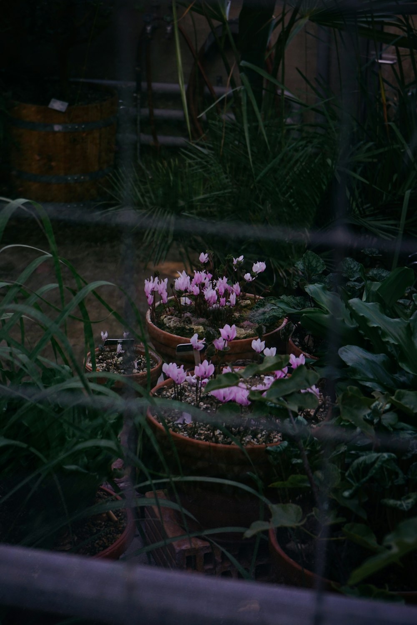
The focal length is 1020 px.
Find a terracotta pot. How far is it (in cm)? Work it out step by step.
Position in the image: (214, 466)
Edges: (146, 414), (259, 517)
Span in the image = √((259 − 146)² + (517 − 414)²) = 153 px
True span ≈ 27.2 cm
Depth = focal length × true span / span in the image = 1020 × 27.2 / 153 = 181.3 cm
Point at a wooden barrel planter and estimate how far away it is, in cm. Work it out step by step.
Position in the image: (62, 149)
Edges: (12, 178), (116, 114)
Span in the image = √((116 − 12)² + (178 − 114)²) = 122 px
True span ≈ 43.8 cm
Depth = focal length × true span / span in the image = 1020 × 43.8 / 122 = 366.2 cm
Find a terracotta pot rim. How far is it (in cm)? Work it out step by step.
Position in the image: (187, 339)
Edges: (147, 322), (280, 329)
Span in the image = √((280 − 147)² + (329 − 322)²) = 133 px
True span ≈ 29.0 cm
Depth = focal length × true span / span in the image = 1020 × 29.0 / 133 = 222.4 cm
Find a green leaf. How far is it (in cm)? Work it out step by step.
Position in the image: (374, 471)
Edges: (345, 477), (398, 466)
Span in the image = √((398 − 345)² + (477 − 466)²) = 54 px
True span ≈ 8.3 cm
Depth = focal length × true span / span in the image = 1020 × 8.3 / 54 = 156.8 cm
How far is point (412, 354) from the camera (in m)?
1.773
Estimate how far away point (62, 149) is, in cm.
353.0
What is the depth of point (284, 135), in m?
2.829
